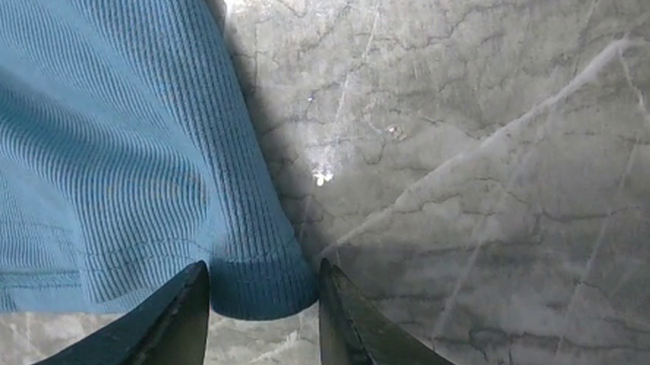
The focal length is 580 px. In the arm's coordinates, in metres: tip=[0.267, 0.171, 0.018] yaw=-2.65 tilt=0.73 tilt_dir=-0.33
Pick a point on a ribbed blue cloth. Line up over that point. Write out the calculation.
Ribbed blue cloth: pixel (28, 135)
Going straight down, the gripper lands at: (261, 278)
Error right in the image ≈ -0.091 m
Error up in the image ≈ 0.026 m
Image right, in the arm's axes = (cos(yaw), sin(yaw)) = (cos(-2.65), sin(-2.65)) = (-0.882, -0.472)
Image up, in the arm's axes = (-sin(yaw), cos(yaw)) = (0.472, -0.882)
Move = error right × image right + error up × image up = -0.091 × (-0.882, -0.472) + 0.026 × (0.472, -0.882) = (0.093, 0.020) m
Goal = tip + move = (0.267, 0.171) + (0.093, 0.020) = (0.360, 0.191) m
Length of the move = √(0.093² + 0.020²) = 0.095 m
Lined up to begin with (within 0.02 m)? 0.095 ≥ 0.02, so no
